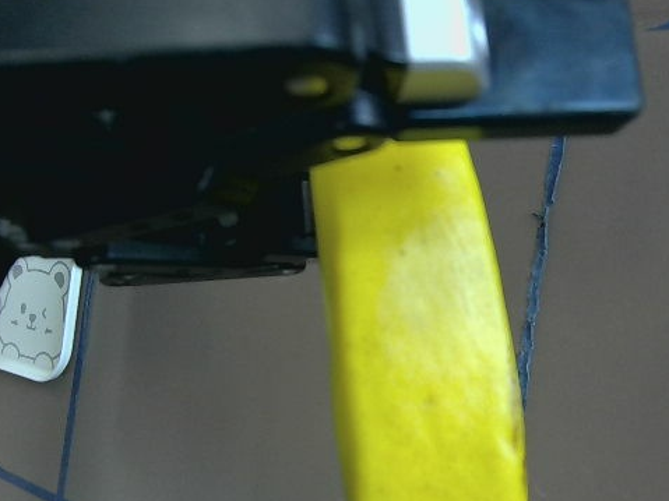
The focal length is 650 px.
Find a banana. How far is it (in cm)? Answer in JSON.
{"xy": [430, 433], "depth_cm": 10.9}
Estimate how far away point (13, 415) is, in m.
0.619
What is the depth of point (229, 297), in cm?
49.1
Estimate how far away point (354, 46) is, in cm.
7.1
